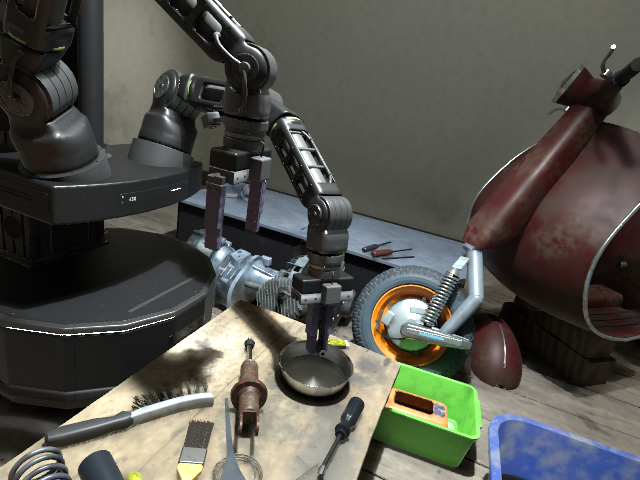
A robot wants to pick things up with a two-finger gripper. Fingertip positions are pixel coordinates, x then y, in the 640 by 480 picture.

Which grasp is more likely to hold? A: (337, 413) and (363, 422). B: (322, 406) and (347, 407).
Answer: A

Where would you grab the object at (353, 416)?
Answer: [[323, 429], [360, 439]]

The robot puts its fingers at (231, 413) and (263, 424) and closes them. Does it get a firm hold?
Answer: Yes

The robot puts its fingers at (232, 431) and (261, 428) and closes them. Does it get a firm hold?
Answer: Yes

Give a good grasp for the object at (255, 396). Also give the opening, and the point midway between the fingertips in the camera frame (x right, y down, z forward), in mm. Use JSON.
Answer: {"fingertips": [[231, 418], [263, 418]], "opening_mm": 52, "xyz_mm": [-119, 294, 705]}

